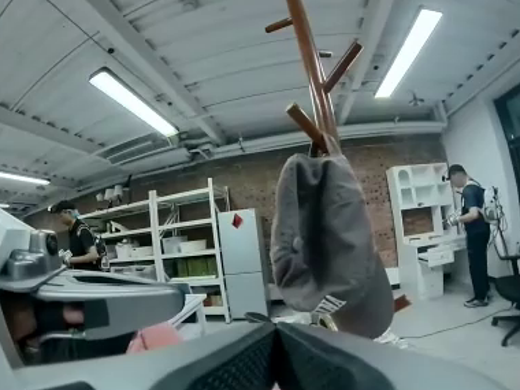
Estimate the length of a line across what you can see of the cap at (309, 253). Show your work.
Physical size ≈ 12.1 cm
Edges: (273, 264), (371, 235)
Size in the image = √((371 − 273)² + (264 − 235)²) = 102 px
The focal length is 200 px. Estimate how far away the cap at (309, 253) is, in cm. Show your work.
Distance = focal length × physical size ÷ size in the image = 200 × 12.1 ÷ 102 = 23.7 cm
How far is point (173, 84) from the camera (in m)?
1.631
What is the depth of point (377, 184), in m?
2.949
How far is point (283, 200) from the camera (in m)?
0.239
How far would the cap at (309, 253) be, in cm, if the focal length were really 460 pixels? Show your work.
Distance = focal length × physical size ÷ size in the image = 460 × 12.1 ÷ 102 = 54.6 cm
